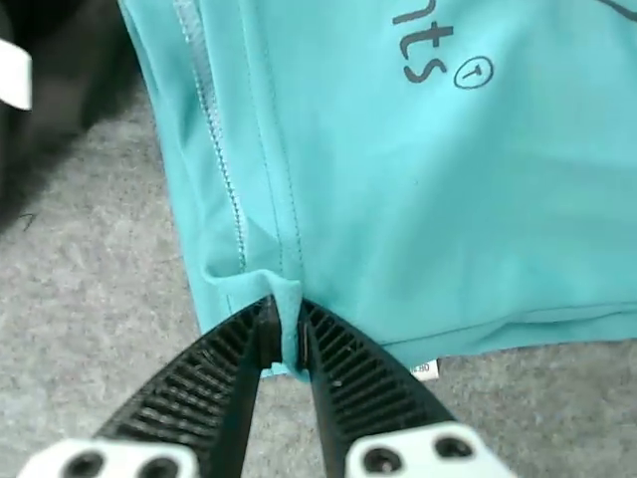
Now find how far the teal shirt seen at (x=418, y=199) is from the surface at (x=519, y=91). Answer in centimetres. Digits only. 4.4
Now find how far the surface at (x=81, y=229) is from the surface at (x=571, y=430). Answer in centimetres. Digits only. 18.7
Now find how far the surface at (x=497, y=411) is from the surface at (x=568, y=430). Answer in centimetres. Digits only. 2.6
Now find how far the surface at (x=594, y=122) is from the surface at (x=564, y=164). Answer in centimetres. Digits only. 1.5
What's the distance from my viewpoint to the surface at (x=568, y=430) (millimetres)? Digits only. 160
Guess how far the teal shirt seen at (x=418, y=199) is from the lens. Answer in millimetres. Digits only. 141
